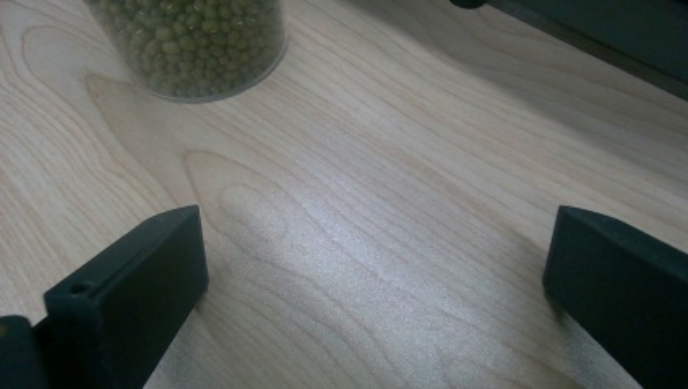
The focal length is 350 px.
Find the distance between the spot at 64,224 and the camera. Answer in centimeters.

around 9.2 centimeters

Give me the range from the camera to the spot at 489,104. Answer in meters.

around 0.110 meters

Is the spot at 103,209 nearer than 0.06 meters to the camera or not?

no

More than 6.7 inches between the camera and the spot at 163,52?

no

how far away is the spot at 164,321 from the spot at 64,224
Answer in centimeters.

around 5.1 centimeters

